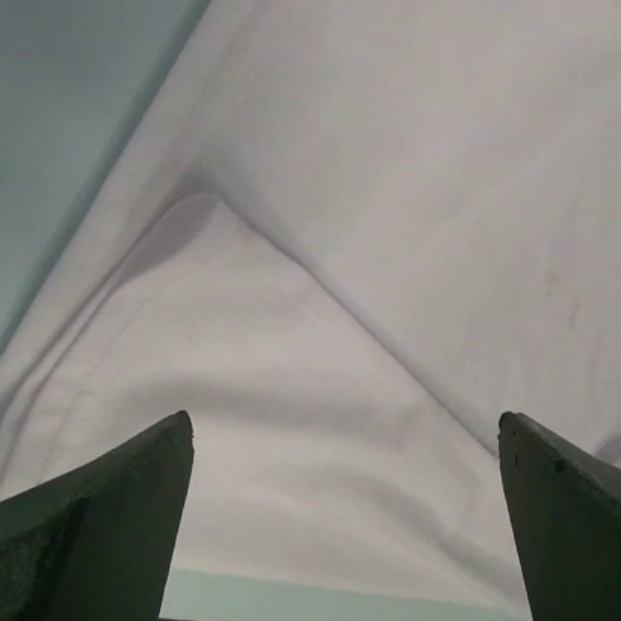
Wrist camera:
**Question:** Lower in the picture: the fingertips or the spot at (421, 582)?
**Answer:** the spot at (421, 582)

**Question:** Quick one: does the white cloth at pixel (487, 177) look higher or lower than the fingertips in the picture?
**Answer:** higher

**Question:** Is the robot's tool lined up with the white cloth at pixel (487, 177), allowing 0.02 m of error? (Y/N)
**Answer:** N

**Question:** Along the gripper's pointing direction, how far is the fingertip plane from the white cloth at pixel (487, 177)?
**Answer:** 12.6 cm

